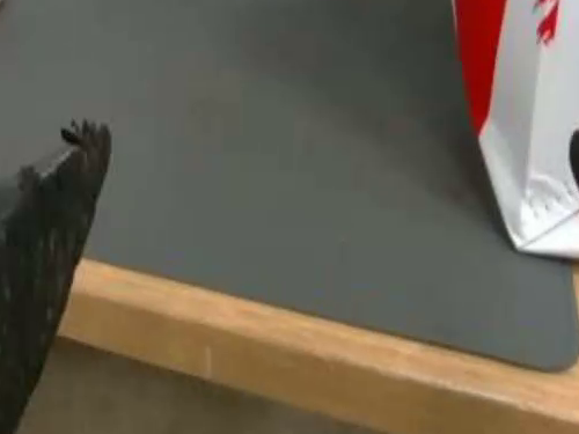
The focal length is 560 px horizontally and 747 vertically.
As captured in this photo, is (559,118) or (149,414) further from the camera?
(149,414)

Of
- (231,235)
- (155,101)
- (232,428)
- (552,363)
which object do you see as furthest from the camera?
(232,428)

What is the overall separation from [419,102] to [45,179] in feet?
0.89

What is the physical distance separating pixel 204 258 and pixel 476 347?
0.371 ft

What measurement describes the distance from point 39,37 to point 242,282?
29.7 centimetres

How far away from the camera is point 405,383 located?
0.20 metres

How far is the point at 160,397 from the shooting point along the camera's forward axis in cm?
119.3

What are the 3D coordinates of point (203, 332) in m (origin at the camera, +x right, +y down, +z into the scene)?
(-0.034, 0.034, 0.226)

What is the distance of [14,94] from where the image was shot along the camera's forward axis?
1.200ft

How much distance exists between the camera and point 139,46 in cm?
41.4

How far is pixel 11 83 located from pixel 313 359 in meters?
0.28

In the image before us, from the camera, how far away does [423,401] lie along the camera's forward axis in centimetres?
20.3

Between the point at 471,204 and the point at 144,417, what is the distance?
1016 millimetres

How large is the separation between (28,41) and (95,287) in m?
0.26

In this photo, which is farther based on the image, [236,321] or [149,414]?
[149,414]

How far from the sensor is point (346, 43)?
40.9 centimetres

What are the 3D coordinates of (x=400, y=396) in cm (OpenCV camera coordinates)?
(4.0, 4.8, 20.6)

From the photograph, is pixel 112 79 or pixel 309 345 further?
pixel 112 79

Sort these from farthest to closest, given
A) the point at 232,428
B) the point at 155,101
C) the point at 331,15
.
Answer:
the point at 232,428 > the point at 331,15 > the point at 155,101

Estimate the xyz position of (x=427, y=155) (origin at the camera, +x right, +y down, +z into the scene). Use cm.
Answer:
(7.3, -2.5, 29.5)

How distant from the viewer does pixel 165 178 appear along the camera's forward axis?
0.29 m

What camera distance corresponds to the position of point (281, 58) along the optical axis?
0.39 meters

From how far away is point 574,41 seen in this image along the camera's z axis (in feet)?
0.66
